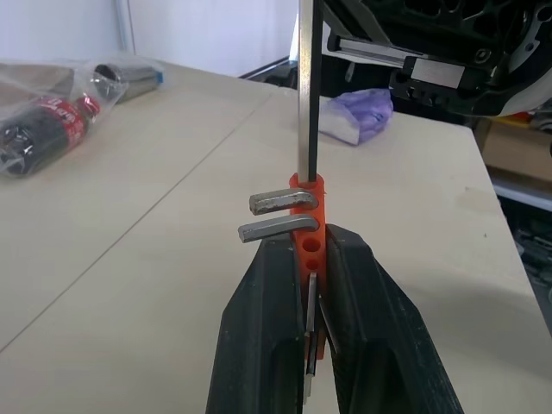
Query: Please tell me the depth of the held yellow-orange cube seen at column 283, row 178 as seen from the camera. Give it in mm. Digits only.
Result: not in the image
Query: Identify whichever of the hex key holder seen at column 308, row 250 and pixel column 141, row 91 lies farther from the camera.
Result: pixel column 141, row 91
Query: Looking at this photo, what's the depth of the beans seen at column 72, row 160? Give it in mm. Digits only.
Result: can't see any beans
